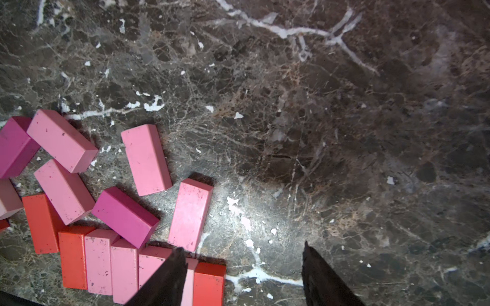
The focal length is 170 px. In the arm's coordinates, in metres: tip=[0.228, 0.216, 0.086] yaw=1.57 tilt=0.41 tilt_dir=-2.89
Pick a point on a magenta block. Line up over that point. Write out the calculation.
Magenta block: pixel (116, 209)
Spot straight below the gripper: (252, 206)
Offset right in the image: about -0.135 m
Offset up in the image: about -0.005 m
Image right, in the arm's axes = (cos(yaw), sin(yaw)) = (cos(1.57), sin(1.57)) = (0.001, 1.000)
Image up, in the arm's axes = (-sin(yaw), cos(yaw)) = (-1.000, 0.001)
Move = offset right * image right + offset up * image up = -0.135 * (0.001, 1.000) + (-0.005) * (-1.000, 0.001) = (0.005, -0.135) m
Target = tip + move = (0.228, 0.216) + (0.005, -0.135) = (0.233, 0.081) m
Length of the move = sqrt(0.005^2 + (-0.135)^2) = 0.135 m
Already lined up (within 0.02 m)? 0.135 >= 0.02, so no
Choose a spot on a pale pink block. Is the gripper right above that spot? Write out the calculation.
Pale pink block: pixel (67, 192)
Spot straight below the gripper: (252, 206)
Offset right in the image: about -0.188 m
Offset up in the image: about 0.010 m
Image right, in the arm's axes = (cos(yaw), sin(yaw)) = (cos(1.57), sin(1.57)) = (0.001, 1.000)
Image up, in the arm's axes = (-sin(yaw), cos(yaw)) = (-1.000, 0.001)
Move = offset right * image right + offset up * image up = -0.188 * (0.001, 1.000) + 0.010 * (-1.000, 0.001) = (-0.010, -0.188) m
Target = tip + move = (0.228, 0.216) + (-0.010, -0.188) = (0.218, 0.028) m
Length of the move = sqrt((-0.010)^2 + (-0.188)^2) = 0.188 m
Lined up (within 0.02 m)? 0.188 >= 0.02, so no
